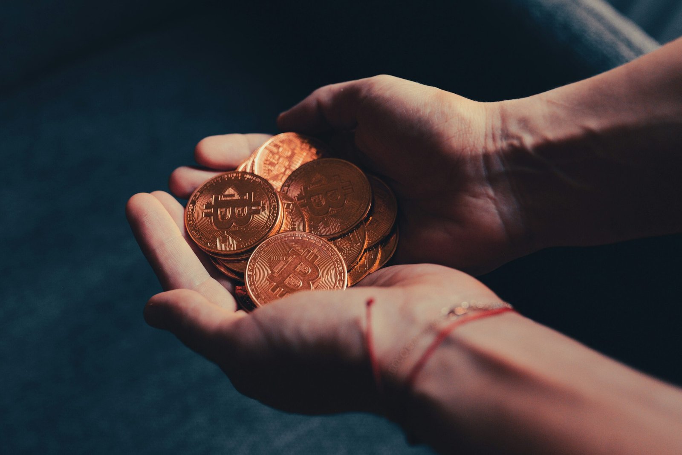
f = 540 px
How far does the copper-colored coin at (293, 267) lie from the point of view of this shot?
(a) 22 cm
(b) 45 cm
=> (a)
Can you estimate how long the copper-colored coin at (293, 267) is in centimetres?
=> 4 cm
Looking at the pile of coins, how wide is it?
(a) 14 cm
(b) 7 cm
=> (b)
